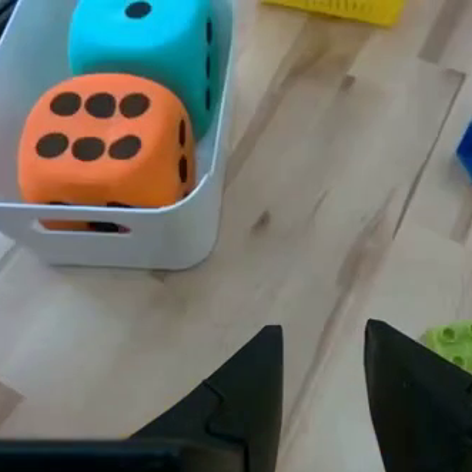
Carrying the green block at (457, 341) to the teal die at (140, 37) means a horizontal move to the left in the frame.
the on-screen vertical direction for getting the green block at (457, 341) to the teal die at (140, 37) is up
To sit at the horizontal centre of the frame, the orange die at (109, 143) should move right.
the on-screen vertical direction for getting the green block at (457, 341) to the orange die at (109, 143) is up
